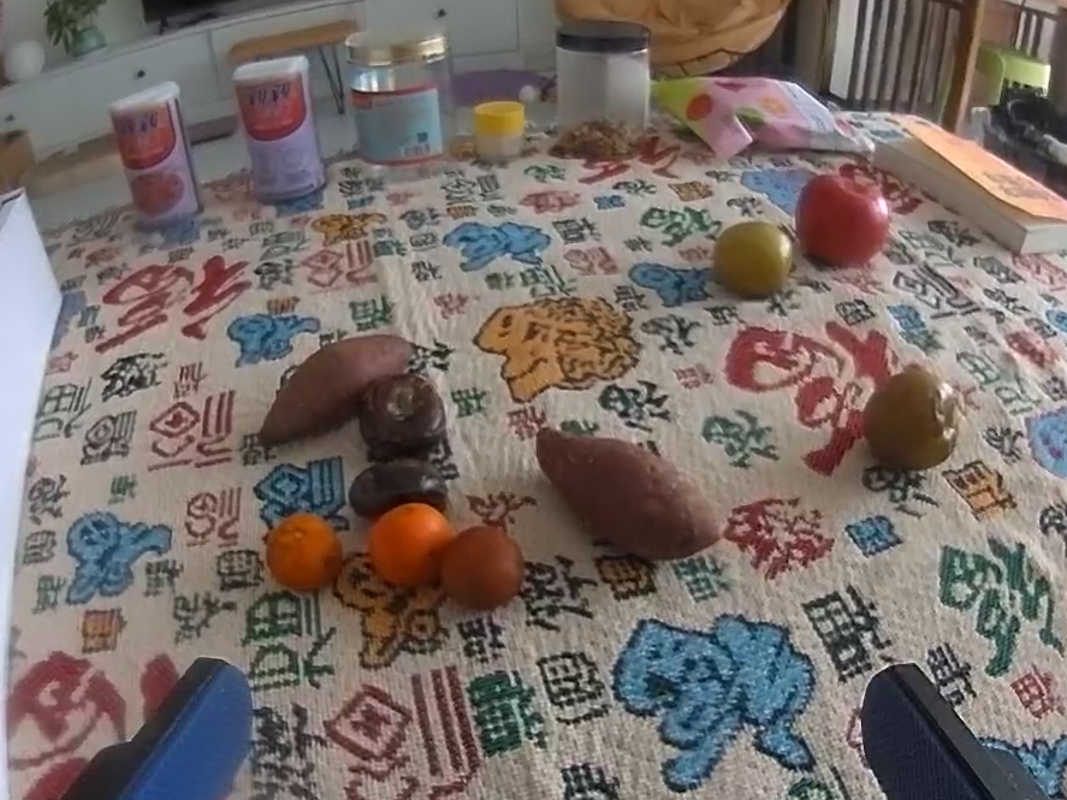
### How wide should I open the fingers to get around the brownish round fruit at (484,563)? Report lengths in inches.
1.2 inches

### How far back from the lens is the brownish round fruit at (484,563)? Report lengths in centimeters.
27.6 centimeters

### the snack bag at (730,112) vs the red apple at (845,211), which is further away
The snack bag

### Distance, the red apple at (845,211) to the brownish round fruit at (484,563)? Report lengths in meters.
0.357 meters

